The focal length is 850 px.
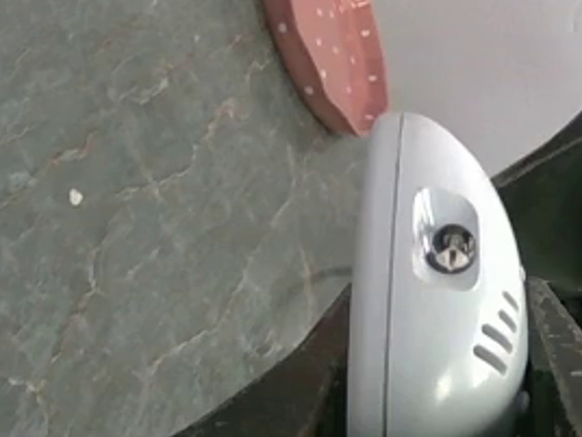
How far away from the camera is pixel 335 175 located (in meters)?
0.62

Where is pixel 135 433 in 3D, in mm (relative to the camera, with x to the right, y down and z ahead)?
(-58, 83, 349)

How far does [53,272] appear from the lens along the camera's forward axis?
0.33 meters

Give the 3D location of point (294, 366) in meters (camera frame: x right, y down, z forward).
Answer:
(0.001, 0.018, 0.105)

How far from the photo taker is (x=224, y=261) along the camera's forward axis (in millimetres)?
445

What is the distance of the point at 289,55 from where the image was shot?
0.57m

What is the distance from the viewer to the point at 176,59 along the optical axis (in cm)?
45.0

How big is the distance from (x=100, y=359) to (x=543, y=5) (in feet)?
1.83

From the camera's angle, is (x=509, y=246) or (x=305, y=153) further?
(x=305, y=153)

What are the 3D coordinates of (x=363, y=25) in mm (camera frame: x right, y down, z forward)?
(61, -163, 716)

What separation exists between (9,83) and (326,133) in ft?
1.05

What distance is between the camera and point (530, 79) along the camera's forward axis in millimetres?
767

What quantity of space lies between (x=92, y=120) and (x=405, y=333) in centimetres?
30.7

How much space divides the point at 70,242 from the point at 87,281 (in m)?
0.02

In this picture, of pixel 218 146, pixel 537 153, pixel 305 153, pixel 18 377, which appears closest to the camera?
pixel 537 153

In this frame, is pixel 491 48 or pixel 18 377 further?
pixel 491 48

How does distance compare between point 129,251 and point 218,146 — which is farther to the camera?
point 218,146

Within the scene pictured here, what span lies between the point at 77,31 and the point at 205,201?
0.346ft

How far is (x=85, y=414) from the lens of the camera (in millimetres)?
326

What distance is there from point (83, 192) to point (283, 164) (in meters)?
0.20

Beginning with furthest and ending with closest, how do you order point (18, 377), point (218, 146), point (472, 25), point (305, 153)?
1. point (472, 25)
2. point (305, 153)
3. point (218, 146)
4. point (18, 377)

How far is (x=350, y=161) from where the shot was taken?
0.66m

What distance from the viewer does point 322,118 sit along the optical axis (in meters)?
0.61
